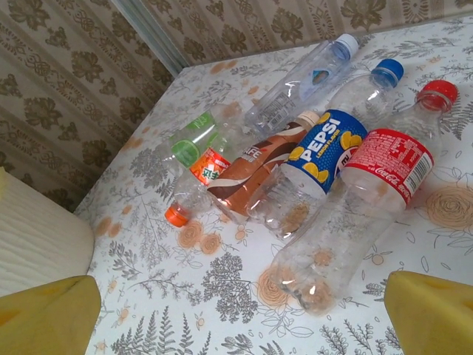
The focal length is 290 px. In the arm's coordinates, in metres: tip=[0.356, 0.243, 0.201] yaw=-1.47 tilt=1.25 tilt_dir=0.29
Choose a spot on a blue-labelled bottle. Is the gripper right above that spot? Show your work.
Blue-labelled bottle: at (325, 151)
Where the gripper would land: below the image
Error right in the image ≈ 0.026 m
Error up in the image ≈ 0.168 m
Image right, in the arm's axes = (cos(yaw), sin(yaw)) = (cos(-1.47), sin(-1.47)) = (0.101, -0.995)
Image up, in the arm's axes = (-sin(yaw), cos(yaw)) = (0.995, 0.101)
Move = error right × image right + error up × image up = 0.026 × (0.101, -0.995) + 0.168 × (0.995, 0.101) = (0.170, -0.009) m
Goal = tip + move = (0.356, 0.243) + (0.170, -0.009) = (0.526, 0.234) m
Distance to move = √(0.170² + (-0.009)²) = 0.170 m
Lined up (within 0.02 m)? 0.170 ≥ 0.02, so no
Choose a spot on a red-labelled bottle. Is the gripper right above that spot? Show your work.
Red-labelled bottle: at (384, 166)
Where the gripper would land: below the image
Error right in the image ≈ 0.067 m
Error up in the image ≈ 0.125 m
Image right, in the arm's axes = (cos(yaw), sin(yaw)) = (cos(-1.47), sin(-1.47)) = (0.101, -0.995)
Image up, in the arm's axes = (-sin(yaw), cos(yaw)) = (0.995, 0.101)
Move = error right × image right + error up × image up = 0.067 × (0.101, -0.995) + 0.125 × (0.995, 0.101) = (0.131, -0.054) m
Goal = tip + move = (0.356, 0.243) + (0.131, -0.054) = (0.487, 0.189) m
Distance to move = √(0.131² + (-0.054)²) = 0.142 m
Lined up (within 0.02 m)? 0.142 ≥ 0.02, so no
